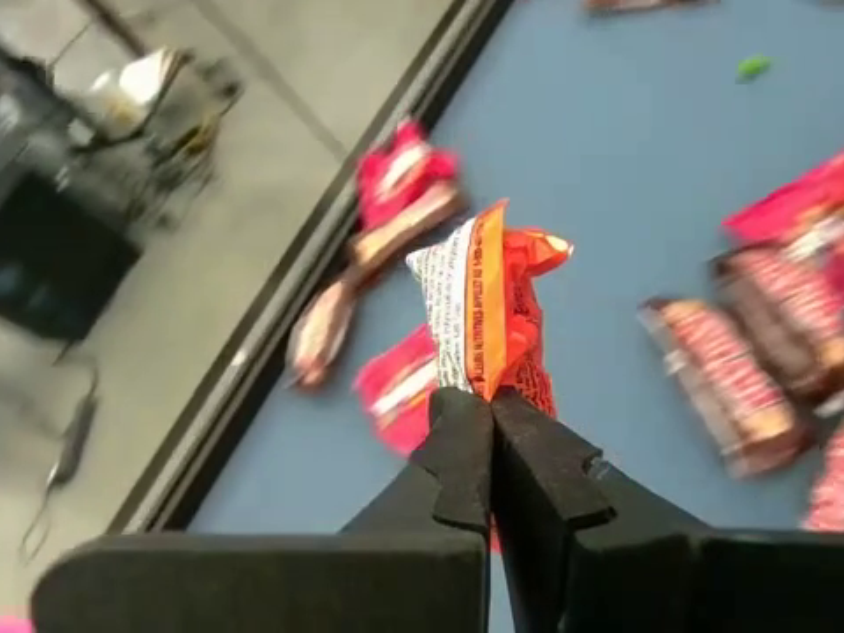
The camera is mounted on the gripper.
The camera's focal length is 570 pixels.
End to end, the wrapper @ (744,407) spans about 8.7 cm.
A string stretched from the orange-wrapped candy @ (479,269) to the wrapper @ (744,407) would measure 18.6 cm.
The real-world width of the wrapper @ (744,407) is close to 3.3 cm.
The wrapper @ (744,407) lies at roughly 24.4 cm from the camera.
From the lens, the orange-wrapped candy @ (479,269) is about 11.5 cm away.
